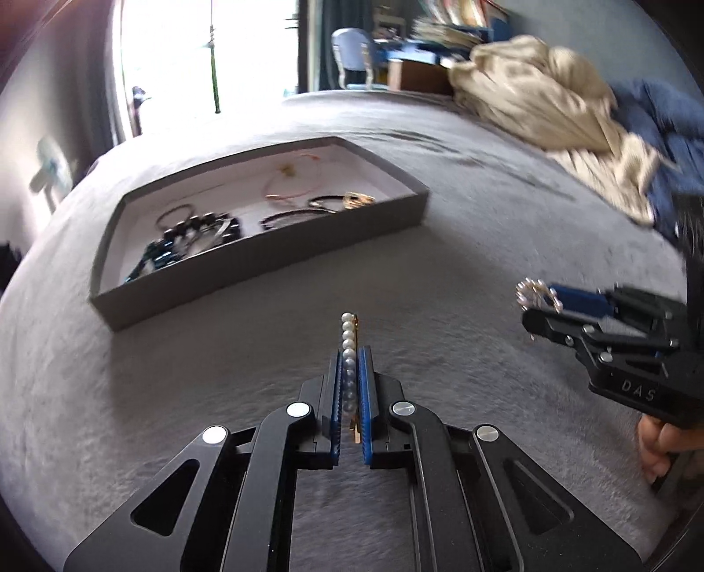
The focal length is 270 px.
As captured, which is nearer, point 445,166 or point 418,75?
point 445,166

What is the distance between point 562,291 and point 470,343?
88mm

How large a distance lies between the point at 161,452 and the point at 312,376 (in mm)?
93

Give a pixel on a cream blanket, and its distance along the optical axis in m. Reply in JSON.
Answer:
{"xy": [536, 97], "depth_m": 0.566}

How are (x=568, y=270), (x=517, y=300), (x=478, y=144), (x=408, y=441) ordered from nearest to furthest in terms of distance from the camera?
(x=408, y=441) → (x=517, y=300) → (x=568, y=270) → (x=478, y=144)

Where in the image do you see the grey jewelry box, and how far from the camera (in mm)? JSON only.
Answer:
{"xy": [263, 260], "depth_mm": 179}

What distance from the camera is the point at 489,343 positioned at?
154 mm

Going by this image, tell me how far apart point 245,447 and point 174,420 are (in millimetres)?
79

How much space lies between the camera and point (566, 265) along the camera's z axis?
219 mm

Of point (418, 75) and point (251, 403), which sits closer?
point (251, 403)

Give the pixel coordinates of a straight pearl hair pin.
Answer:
[348, 347]

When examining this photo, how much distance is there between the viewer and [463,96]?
0.896 meters

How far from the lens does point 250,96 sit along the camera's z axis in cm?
193.4

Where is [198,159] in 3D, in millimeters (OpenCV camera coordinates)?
(-271, -230, 380)

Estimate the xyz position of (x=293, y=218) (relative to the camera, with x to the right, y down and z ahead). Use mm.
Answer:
(-54, -66, 241)

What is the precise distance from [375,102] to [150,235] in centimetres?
89.1

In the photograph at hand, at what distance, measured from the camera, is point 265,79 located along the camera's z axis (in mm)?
1851

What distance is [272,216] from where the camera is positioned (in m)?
0.235

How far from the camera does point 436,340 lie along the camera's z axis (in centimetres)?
15.4

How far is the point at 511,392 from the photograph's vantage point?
0.424ft
